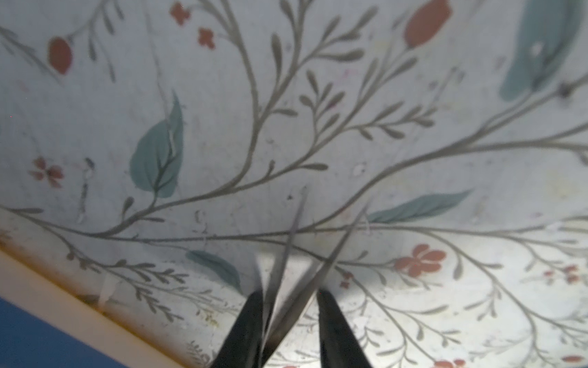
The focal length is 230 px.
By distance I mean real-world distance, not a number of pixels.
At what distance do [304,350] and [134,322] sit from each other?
83 millimetres

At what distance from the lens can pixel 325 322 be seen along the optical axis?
0.281 ft

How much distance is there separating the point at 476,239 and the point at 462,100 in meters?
0.045

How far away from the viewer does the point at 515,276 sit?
83 mm

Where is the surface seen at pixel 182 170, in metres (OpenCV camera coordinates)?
(-0.034, -0.004, 0.069)

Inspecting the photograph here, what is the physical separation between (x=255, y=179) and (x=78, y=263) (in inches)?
3.37

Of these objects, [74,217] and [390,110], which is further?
[74,217]

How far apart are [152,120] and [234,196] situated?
1.18 inches

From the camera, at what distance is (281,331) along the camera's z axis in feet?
0.355

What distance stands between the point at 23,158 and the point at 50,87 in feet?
0.093

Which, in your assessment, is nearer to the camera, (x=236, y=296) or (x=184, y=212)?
(x=184, y=212)

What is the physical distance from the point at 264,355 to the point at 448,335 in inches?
3.34

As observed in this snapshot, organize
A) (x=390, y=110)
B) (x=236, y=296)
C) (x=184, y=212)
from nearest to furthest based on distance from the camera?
1. (x=390, y=110)
2. (x=184, y=212)
3. (x=236, y=296)

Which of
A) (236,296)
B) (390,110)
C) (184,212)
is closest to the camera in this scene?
(390,110)

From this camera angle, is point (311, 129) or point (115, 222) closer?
point (311, 129)

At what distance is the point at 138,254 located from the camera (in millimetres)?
89

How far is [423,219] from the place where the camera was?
73 mm

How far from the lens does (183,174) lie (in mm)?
70

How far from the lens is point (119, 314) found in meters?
0.111

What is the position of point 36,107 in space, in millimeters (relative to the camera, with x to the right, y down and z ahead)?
(-70, -20, 61)

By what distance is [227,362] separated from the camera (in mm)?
62

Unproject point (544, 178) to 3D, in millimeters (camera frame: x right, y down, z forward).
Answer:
(68, -2, 64)

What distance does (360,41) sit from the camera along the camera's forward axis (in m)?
0.050
